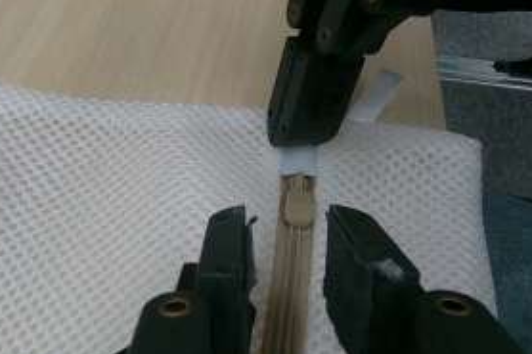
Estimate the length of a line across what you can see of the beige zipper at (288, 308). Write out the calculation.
Actual size ≈ 1.1 cm
Opposite edges: (270, 306), (305, 310)
Apparent size = √((305 − 270)² + (310 − 306)²) = 35 px
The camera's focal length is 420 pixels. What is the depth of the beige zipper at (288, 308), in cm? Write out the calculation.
Distance from the camera = focal length × actual size ÷ apparent size = 420 × 1.1 ÷ 35 = 13.2 cm
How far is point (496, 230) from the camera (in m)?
0.204
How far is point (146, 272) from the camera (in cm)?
14.2
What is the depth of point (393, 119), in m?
0.183
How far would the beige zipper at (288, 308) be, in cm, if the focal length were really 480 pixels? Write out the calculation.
Distance from the camera = focal length × actual size ÷ apparent size = 480 × 1.1 ÷ 35 = 15.1 cm
